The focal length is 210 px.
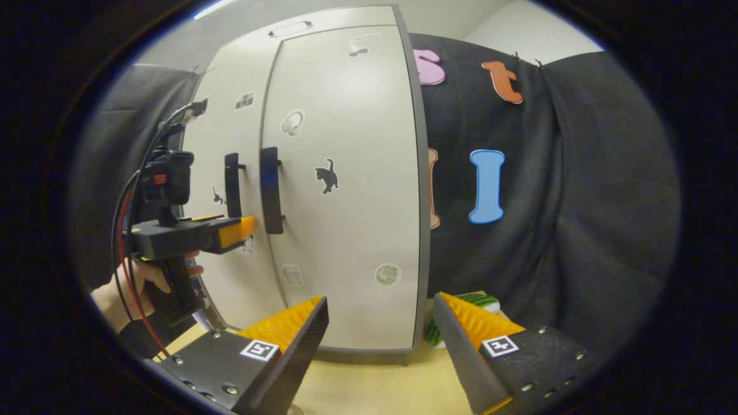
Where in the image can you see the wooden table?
(376,387)

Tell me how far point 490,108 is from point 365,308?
2.615 ft

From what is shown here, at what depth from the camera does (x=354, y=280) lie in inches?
12.27

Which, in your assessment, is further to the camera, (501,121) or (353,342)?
(501,121)

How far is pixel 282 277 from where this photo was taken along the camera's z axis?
322 mm

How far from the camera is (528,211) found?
1.982 ft

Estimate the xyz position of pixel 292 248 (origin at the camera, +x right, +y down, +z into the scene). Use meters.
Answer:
(-0.126, 0.076, 0.311)

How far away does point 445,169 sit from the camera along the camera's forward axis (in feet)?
2.051

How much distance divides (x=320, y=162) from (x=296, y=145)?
52 mm

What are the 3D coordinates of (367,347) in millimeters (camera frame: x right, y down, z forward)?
(-7, 343, 343)

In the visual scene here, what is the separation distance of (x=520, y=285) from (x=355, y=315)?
2.604ft

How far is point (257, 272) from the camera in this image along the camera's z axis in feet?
1.047

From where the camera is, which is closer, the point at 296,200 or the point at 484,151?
the point at 296,200

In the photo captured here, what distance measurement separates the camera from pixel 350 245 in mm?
303

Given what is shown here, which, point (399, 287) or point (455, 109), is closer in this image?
point (399, 287)

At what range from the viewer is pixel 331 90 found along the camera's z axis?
269 millimetres

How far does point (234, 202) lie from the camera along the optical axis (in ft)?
0.875

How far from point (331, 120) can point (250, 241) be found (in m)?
0.264

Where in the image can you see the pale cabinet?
[345,190]
